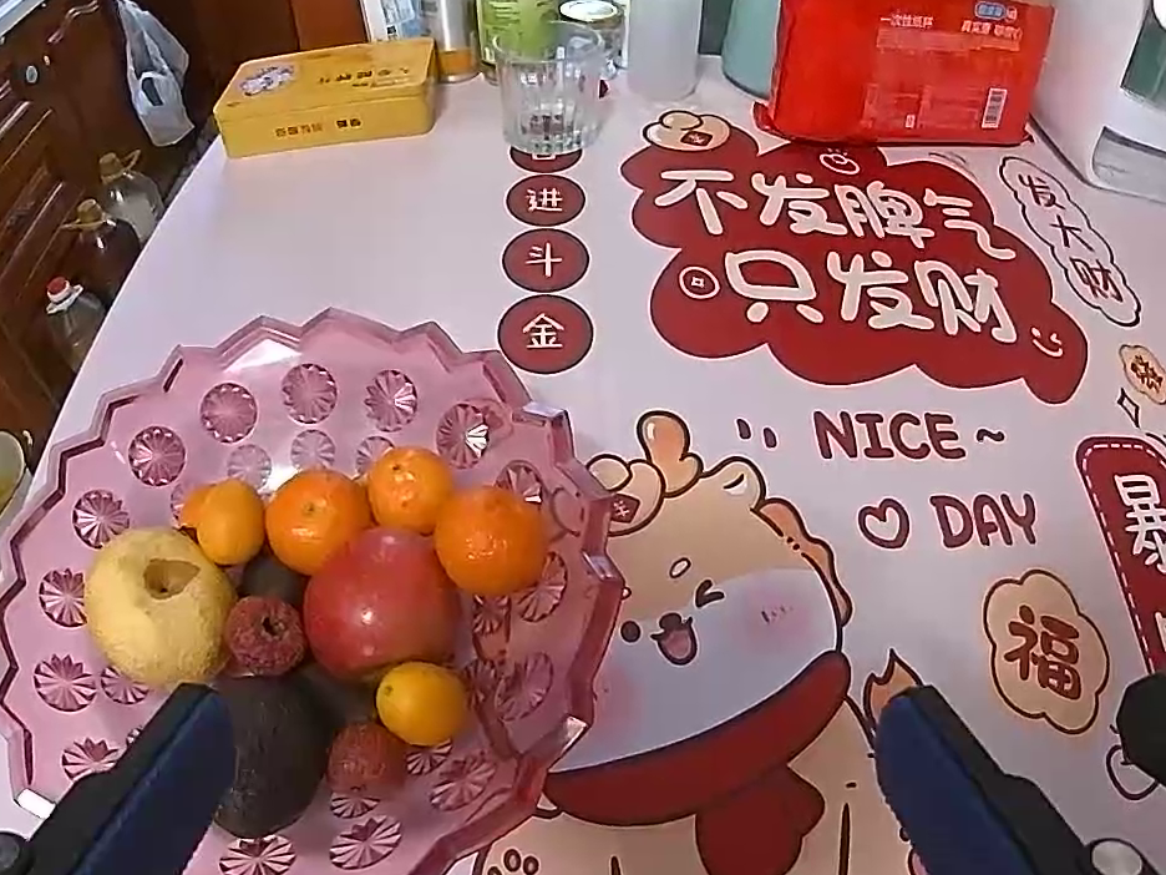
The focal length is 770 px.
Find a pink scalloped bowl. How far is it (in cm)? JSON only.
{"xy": [254, 430], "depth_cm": 36.5}
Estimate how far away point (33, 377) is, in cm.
116.0
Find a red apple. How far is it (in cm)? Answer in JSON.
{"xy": [381, 605], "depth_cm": 27.9}
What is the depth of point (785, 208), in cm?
51.7
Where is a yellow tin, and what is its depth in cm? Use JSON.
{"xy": [329, 96], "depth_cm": 54.4}
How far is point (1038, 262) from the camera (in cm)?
49.5
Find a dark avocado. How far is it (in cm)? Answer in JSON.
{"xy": [273, 760], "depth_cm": 23.3}
